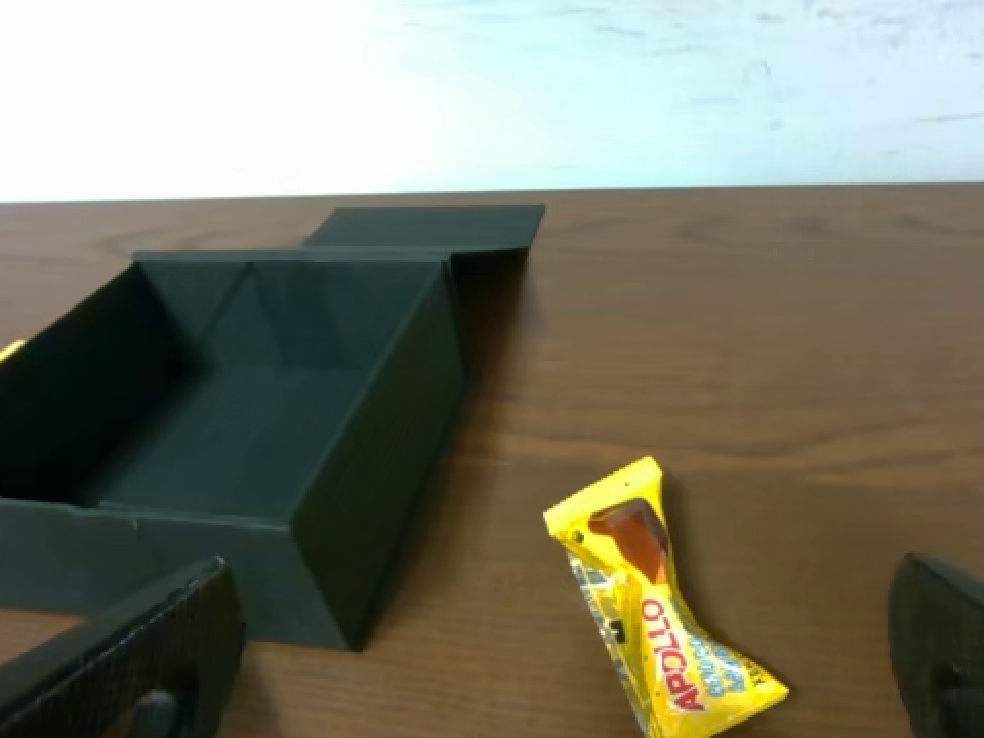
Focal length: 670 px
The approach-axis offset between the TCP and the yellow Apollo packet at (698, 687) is 0.08 m.
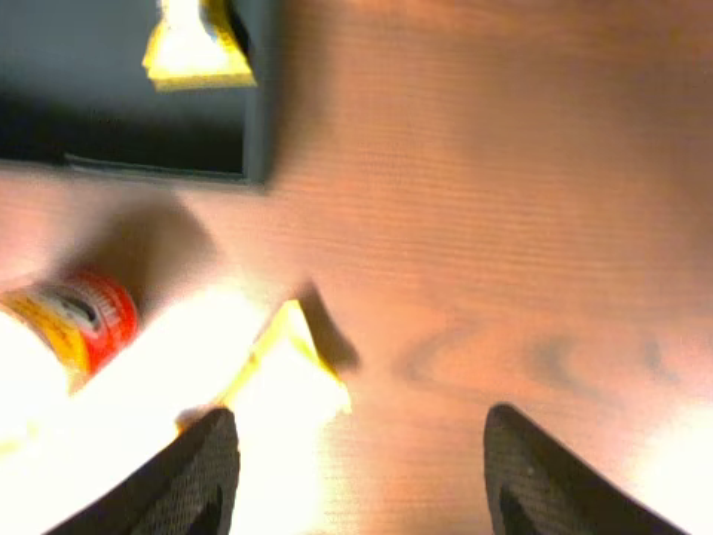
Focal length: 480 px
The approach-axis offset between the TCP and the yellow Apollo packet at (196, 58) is 0.21 m.
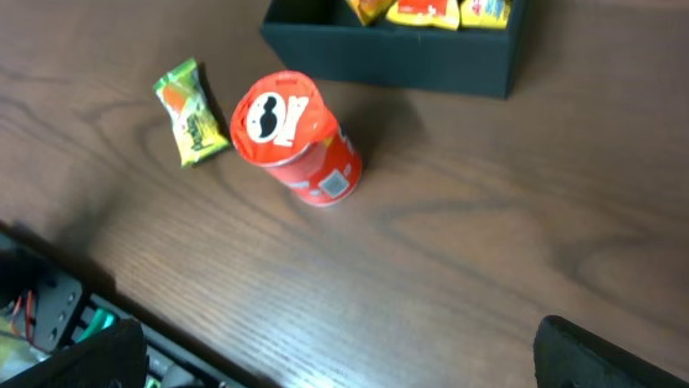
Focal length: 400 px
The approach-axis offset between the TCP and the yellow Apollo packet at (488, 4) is 0.29 m.
